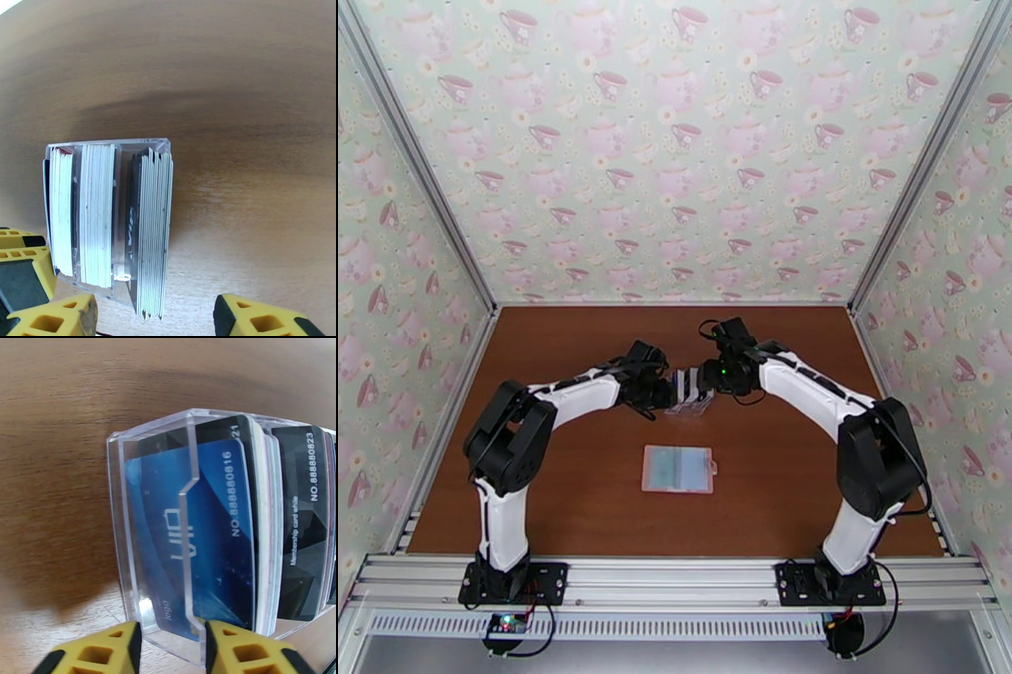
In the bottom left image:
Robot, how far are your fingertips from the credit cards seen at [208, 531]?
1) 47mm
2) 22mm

1

